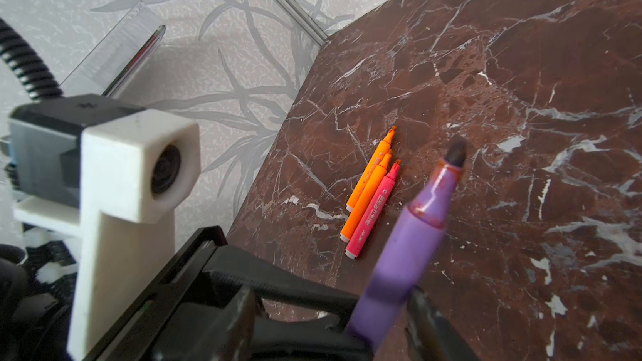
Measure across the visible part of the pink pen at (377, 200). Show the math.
Physical size ≈ 12.2 cm
Edges: (349, 257), (399, 159)
Size in the image = √((399 - 349)² + (257 - 159)²) = 110 px
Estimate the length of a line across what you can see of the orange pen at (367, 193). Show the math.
Physical size ≈ 11.8 cm
Edges: (342, 240), (389, 153)
Size in the image = √((389 - 342)² + (240 - 153)²) = 99 px
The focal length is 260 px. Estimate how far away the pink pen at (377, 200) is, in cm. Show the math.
Distance = focal length × physical size / size in the image = 260 × 12.2 / 110 = 28.8 cm
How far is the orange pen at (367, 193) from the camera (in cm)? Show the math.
Distance = focal length × physical size / size in the image = 260 × 11.8 / 99 = 31.0 cm
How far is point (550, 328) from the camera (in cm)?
16.6
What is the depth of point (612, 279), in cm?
15.7
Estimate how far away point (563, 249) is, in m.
0.179
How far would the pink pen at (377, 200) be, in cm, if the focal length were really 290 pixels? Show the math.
Distance = focal length × physical size / size in the image = 290 × 12.2 / 110 = 32.2 cm
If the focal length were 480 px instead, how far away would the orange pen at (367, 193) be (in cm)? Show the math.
Distance = focal length × physical size / size in the image = 480 × 11.8 / 99 = 57.2 cm
